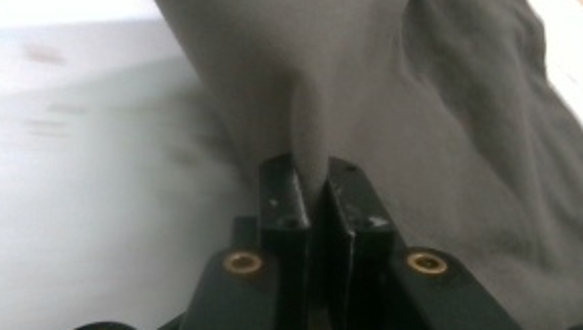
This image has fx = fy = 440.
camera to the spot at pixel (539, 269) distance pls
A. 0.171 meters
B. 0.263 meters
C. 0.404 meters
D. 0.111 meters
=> A
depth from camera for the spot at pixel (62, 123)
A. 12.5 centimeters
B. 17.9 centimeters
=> A
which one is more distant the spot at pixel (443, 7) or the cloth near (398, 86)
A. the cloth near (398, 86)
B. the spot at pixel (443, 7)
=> B
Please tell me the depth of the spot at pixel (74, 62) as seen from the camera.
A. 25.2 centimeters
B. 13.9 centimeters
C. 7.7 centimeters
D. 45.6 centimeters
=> B
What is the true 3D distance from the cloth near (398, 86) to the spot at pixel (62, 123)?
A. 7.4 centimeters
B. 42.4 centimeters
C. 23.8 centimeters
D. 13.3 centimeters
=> D
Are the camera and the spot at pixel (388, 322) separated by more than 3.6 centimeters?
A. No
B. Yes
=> B
